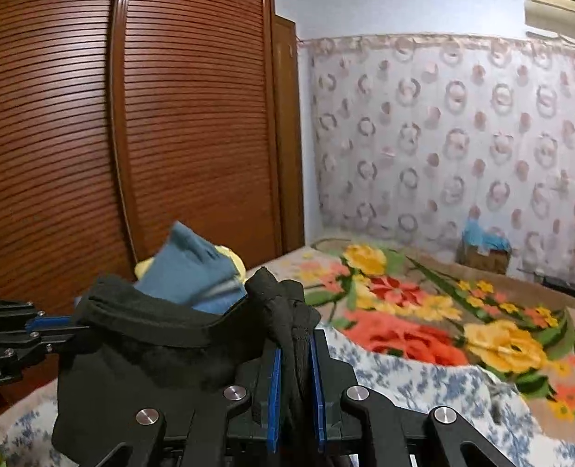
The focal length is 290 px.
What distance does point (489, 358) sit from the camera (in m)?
0.621

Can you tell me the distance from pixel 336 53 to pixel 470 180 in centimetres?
134.5

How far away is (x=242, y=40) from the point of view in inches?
39.55

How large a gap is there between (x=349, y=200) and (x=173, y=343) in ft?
7.006

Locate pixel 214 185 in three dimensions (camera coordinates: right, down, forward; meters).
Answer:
(-0.272, -0.182, 1.050)

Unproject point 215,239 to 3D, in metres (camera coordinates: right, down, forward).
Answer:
(-0.278, 0.021, 1.091)

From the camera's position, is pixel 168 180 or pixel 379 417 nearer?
pixel 379 417

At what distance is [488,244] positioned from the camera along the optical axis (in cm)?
144.7

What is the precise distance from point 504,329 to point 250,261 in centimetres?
105.8

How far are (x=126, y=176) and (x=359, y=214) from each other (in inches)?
68.53

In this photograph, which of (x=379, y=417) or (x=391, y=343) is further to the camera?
(x=391, y=343)

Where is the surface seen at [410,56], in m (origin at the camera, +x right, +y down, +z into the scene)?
(0.809, -1.231, 1.570)

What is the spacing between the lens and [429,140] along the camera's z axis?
5.506 ft

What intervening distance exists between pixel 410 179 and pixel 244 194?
1.219m

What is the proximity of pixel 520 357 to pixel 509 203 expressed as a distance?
1237mm

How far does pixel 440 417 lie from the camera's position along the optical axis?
62mm

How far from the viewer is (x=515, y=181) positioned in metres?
1.370

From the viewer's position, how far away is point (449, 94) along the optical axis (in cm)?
149.9

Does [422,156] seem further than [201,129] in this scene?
Yes

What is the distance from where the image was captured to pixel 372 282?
1.074m

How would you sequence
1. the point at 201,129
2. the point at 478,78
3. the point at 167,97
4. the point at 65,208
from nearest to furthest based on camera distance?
the point at 65,208 → the point at 167,97 → the point at 201,129 → the point at 478,78

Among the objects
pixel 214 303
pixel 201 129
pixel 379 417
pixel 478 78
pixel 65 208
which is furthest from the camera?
pixel 478 78

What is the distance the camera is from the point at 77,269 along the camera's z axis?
2.304 ft
